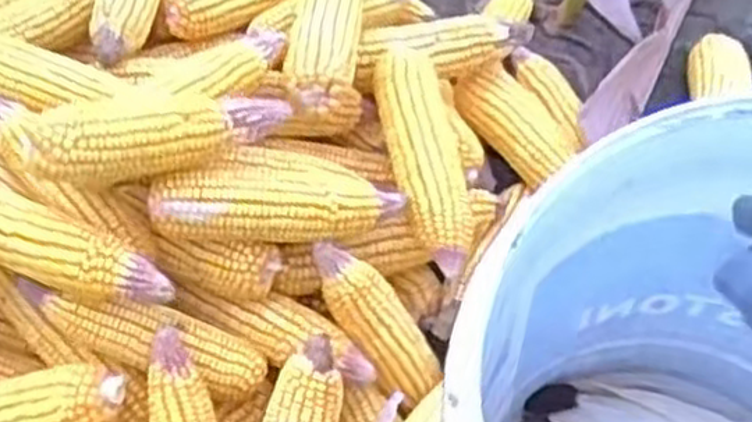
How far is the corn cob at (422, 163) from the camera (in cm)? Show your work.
Endpoints: (396, 47), (454, 278)
Actual span ≈ 18.7 cm
Apparent span = √((454 - 396)² + (278 - 47)²) = 238 px
Focal length ≈ 960 px
Distance from the camera = focal length × actual span / apparent span = 960 × 18.7 / 238 = 75.4 cm
